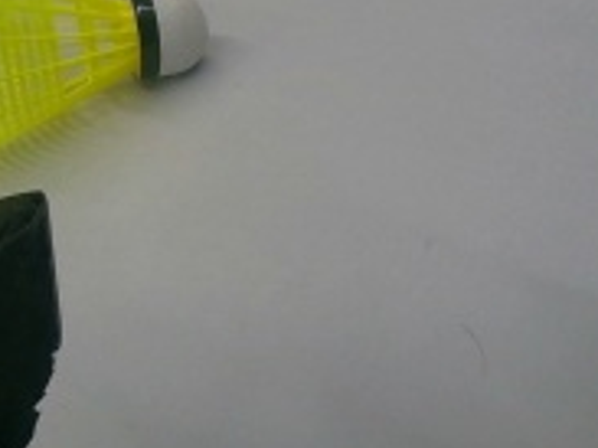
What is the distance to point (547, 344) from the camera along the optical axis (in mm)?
138

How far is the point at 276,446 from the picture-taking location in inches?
5.26

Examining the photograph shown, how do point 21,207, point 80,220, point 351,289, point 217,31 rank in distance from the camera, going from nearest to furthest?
point 21,207, point 351,289, point 80,220, point 217,31

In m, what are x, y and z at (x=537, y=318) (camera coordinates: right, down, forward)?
(0.047, 0.019, 0.142)

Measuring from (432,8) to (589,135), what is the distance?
0.072 meters

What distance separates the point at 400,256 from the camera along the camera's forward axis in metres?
0.157

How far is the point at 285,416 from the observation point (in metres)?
0.137

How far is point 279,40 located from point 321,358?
0.115 m

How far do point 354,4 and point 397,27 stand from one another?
0.80 inches

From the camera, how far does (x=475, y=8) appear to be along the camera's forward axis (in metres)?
0.215

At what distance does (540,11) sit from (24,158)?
0.158 metres

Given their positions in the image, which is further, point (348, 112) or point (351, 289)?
point (348, 112)

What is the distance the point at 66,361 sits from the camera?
0.505 feet

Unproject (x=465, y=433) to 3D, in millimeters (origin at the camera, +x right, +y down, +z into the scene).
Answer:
(30, 37, 129)

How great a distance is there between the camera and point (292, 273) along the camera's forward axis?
16.0 centimetres

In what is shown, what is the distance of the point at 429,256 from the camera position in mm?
156

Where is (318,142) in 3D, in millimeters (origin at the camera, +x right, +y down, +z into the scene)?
(5, -22, 186)

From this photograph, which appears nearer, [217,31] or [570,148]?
[570,148]

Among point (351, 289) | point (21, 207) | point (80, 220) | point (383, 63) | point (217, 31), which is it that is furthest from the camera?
point (217, 31)

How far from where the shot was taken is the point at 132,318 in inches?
6.23

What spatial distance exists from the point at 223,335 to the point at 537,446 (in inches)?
2.54

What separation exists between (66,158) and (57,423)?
0.081m

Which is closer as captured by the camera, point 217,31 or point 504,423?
point 504,423
